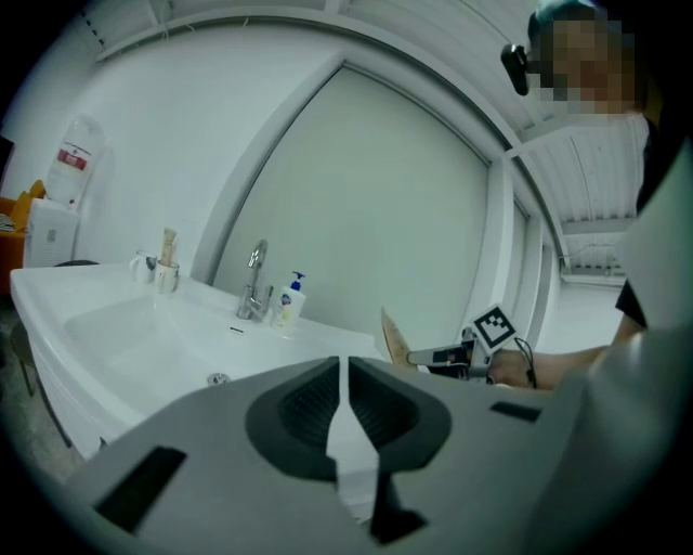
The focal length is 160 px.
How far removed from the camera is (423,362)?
0.809ft

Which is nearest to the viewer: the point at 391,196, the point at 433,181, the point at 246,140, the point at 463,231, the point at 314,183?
the point at 246,140

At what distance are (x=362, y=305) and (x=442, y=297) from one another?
1.874 ft

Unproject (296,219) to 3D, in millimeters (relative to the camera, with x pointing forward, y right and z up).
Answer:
(697, -225, 262)

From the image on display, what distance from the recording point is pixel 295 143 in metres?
0.668

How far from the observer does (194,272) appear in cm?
47.2

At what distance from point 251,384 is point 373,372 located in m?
0.062

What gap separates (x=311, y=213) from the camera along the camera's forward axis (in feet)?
2.345

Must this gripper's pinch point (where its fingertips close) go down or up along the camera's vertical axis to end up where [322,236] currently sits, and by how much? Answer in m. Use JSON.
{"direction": "up", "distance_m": 0.241}

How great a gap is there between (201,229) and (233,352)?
43.4cm

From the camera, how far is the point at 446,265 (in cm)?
97.1

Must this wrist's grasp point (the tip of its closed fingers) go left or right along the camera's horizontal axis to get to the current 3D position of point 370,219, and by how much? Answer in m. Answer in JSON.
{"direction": "right", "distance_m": 0.118}

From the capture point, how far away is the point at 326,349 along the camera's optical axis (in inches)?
20.80

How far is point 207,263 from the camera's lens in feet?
1.777

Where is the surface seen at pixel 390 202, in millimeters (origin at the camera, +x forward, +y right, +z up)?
(830, 241, 412)

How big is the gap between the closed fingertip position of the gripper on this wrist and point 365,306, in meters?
0.717

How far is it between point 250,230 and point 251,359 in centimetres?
52.1

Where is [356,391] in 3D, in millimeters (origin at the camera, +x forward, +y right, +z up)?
(93, 7, -74)

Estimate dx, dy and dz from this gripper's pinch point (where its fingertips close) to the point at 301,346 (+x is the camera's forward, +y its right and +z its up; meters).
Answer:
(0.378, -0.150, -0.166)

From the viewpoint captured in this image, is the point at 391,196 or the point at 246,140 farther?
the point at 391,196

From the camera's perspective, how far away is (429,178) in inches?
35.75

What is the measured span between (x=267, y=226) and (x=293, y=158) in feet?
1.190

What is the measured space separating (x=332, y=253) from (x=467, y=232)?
1023 millimetres

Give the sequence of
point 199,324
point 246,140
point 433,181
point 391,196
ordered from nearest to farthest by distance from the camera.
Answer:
1. point 199,324
2. point 246,140
3. point 391,196
4. point 433,181

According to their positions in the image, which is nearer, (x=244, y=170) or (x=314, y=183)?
(x=244, y=170)

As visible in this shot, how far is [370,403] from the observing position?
0.258 feet
